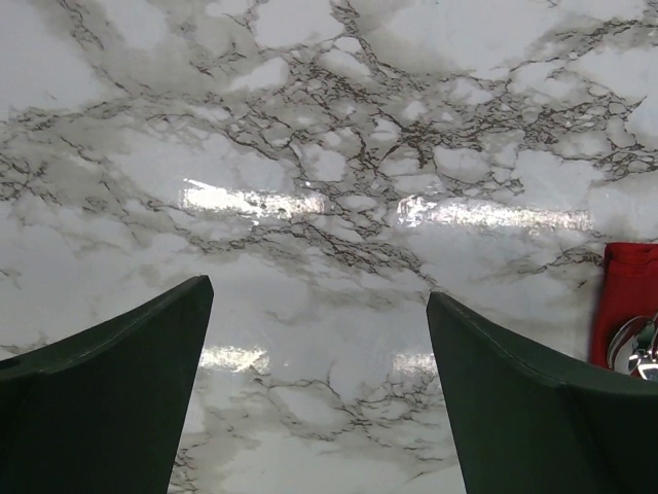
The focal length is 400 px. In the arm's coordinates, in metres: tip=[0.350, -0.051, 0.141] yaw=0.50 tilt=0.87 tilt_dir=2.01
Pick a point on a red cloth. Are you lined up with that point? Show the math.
Red cloth: at (629, 295)
Going straight down, the gripper lands at: (309, 277)
Error right in the image ~ 0.216 m
Error up in the image ~ -0.013 m
Image right, in the arm's axes = (cos(yaw), sin(yaw)) = (cos(0.50), sin(0.50)) = (0.878, 0.479)
Image up, in the arm's axes = (-sin(yaw), cos(yaw)) = (-0.479, 0.878)
Move = error right * image right + error up * image up = 0.216 * (0.878, 0.479) + (-0.013) * (-0.479, 0.878) = (0.196, 0.092) m
Goal = tip + move = (0.350, -0.051) + (0.196, 0.092) = (0.546, 0.041) m
Length of the move = sqrt(0.196**2 + 0.092**2) = 0.217 m
Lined up (within 0.02 m)? 0.217 >= 0.02, so no
